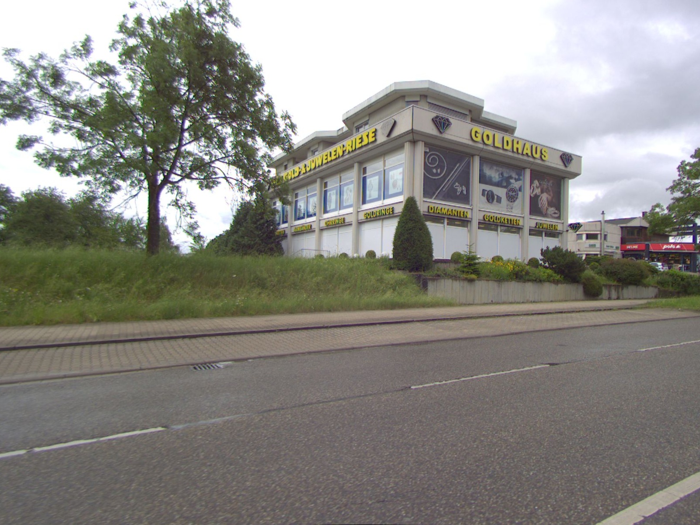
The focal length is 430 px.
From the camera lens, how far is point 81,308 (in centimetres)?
1174

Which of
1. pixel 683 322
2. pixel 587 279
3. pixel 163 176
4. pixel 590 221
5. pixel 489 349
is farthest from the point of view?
pixel 590 221

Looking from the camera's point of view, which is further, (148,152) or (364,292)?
(364,292)

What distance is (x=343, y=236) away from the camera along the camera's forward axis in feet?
111

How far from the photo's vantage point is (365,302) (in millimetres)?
15871

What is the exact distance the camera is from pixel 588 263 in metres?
30.2

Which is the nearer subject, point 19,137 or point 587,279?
point 19,137

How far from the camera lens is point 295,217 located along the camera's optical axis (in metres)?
41.8

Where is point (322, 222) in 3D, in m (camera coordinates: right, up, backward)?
(-2.33, 3.21, -36.49)

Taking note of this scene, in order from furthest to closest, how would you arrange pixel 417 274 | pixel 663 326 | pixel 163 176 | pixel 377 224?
pixel 377 224 → pixel 417 274 → pixel 163 176 → pixel 663 326

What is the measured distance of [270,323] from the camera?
11286 mm

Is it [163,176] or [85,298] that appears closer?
[85,298]

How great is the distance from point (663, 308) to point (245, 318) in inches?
699

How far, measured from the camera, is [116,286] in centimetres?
1425

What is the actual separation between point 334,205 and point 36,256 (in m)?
23.2

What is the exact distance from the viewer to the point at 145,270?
15.5 m

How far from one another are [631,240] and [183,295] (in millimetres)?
66590

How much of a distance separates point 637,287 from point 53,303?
3285 centimetres

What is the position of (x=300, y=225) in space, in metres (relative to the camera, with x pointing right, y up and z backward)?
(-4.47, 3.32, -39.82)

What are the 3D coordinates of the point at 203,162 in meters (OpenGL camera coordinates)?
(-5.08, 3.33, -15.24)

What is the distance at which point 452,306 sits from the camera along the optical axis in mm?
16418

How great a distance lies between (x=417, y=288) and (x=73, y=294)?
13.1 metres

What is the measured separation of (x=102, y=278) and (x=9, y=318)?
381cm
